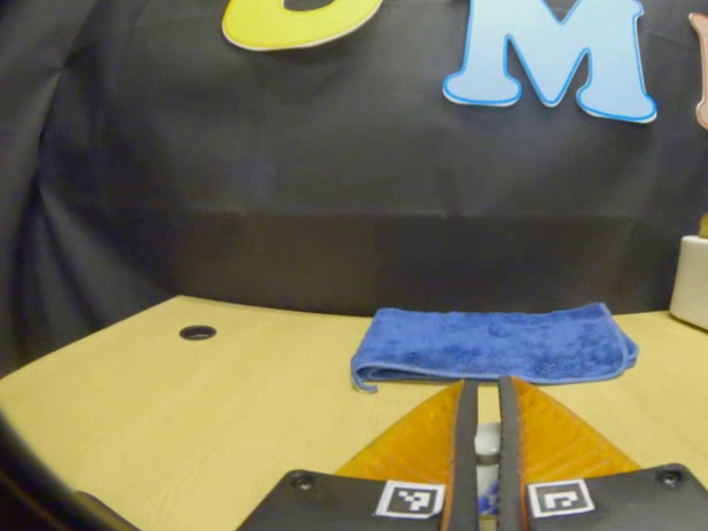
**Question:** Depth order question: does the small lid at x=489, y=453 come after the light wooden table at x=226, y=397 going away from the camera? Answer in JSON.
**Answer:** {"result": false}

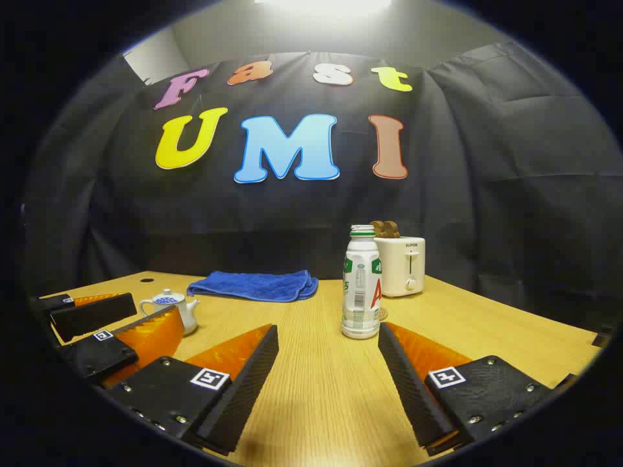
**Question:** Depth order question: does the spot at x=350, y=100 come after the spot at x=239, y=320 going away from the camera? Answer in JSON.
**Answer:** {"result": true}

